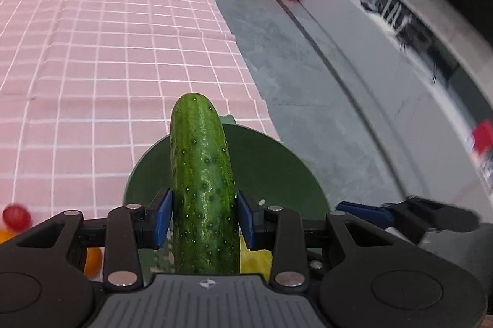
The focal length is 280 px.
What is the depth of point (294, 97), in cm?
114.1
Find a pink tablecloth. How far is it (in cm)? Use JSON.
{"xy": [84, 34], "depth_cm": 42.4}
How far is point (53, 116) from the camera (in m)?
0.315
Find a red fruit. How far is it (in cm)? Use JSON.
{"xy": [16, 217], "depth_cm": 21.4}
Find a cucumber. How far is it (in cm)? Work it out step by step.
Location: (203, 186)
Edge pixels: (172, 185), (234, 183)
Span in pixels = sqrt((234 - 172)^2 + (185 - 183)^2) = 62 px
True span: about 3.2 cm
Distance from the camera = focal length * true span / span in pixels = 280 * 3.2 / 62 = 14.5 cm
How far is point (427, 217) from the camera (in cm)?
15.7
